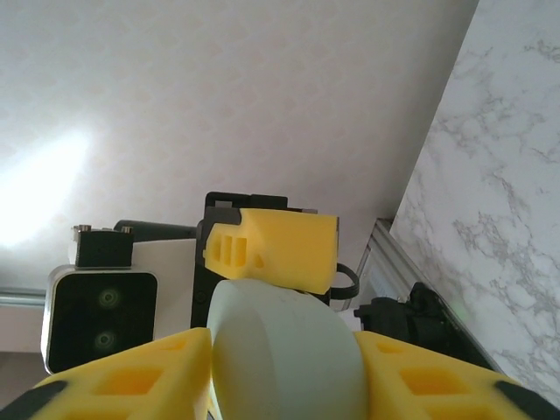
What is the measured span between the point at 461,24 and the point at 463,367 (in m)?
0.74

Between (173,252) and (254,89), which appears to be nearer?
(173,252)

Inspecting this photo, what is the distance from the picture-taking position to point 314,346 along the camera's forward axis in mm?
73

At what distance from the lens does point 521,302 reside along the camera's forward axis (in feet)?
1.38

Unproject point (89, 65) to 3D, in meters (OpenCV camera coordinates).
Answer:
(-0.312, -0.242, 0.560)

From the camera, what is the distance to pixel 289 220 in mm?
111

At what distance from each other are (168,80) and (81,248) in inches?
20.28

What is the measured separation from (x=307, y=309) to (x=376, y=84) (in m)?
0.66

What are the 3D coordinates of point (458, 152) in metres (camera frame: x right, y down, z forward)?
(0.292, -0.098, 0.560)

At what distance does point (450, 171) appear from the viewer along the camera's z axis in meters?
0.58

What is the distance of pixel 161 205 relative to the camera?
69.2 centimetres

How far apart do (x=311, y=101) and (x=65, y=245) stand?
0.57m

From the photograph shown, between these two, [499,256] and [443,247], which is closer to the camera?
[499,256]

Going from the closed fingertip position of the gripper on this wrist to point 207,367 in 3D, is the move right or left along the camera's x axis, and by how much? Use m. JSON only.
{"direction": "left", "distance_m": 0.018}

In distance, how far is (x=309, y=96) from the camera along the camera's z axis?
2.118 feet

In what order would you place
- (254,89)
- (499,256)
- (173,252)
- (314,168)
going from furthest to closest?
1. (314,168)
2. (254,89)
3. (499,256)
4. (173,252)

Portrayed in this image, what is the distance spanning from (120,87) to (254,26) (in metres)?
0.25

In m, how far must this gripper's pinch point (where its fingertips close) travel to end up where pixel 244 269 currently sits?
0.03

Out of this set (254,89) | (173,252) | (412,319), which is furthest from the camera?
(254,89)

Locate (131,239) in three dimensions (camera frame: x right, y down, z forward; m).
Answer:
(-0.070, 0.012, 0.161)

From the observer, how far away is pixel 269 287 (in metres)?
0.09

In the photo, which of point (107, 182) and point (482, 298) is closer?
point (482, 298)

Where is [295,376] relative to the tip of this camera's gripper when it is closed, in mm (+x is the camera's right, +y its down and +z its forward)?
(3, -3, -25)

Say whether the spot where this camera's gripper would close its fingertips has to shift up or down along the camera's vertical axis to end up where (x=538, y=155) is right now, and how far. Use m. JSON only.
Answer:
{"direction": "up", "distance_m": 0.106}

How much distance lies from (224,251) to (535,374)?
444 mm

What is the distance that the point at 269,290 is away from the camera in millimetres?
91

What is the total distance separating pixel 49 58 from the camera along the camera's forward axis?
54.7 centimetres
